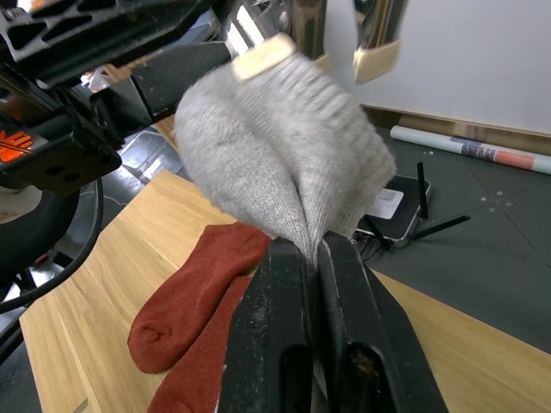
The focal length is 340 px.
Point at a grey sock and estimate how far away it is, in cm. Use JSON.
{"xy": [284, 146], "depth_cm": 10.4}
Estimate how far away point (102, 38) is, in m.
0.109
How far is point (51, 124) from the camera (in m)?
0.114
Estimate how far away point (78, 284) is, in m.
0.443
